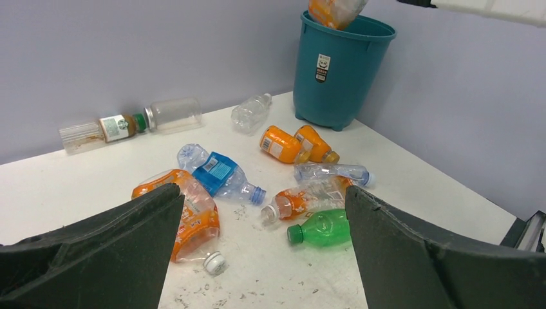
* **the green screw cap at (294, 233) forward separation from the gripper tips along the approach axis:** 11.7 centimeters
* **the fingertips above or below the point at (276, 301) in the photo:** Above
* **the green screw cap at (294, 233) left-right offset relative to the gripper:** Right by 4.2 centimeters
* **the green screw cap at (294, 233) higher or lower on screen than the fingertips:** Lower
